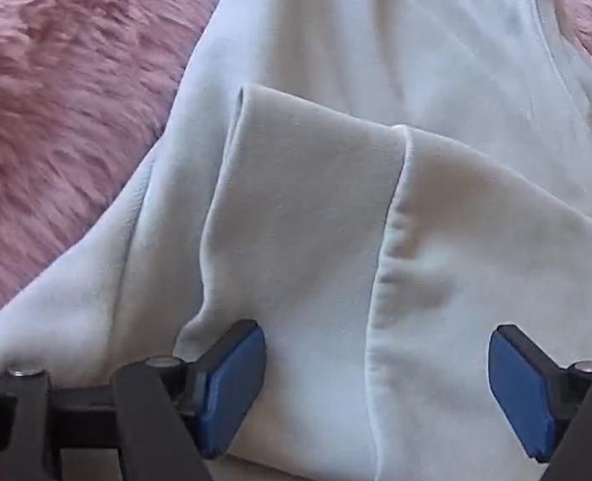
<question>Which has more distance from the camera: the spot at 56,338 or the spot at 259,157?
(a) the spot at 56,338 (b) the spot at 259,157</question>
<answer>b</answer>
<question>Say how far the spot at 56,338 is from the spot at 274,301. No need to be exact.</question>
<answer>2 inches.</answer>
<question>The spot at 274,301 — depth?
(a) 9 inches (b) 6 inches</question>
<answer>b</answer>
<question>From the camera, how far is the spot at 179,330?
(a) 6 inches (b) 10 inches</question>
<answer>a</answer>
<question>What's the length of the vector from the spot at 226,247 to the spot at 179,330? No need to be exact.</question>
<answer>1 inch.</answer>
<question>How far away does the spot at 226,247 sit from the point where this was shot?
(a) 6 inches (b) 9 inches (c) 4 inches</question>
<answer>a</answer>
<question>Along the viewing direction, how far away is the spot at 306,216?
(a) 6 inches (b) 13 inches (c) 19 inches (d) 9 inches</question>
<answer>a</answer>
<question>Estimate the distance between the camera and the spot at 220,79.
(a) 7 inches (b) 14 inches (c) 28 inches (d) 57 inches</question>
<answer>a</answer>
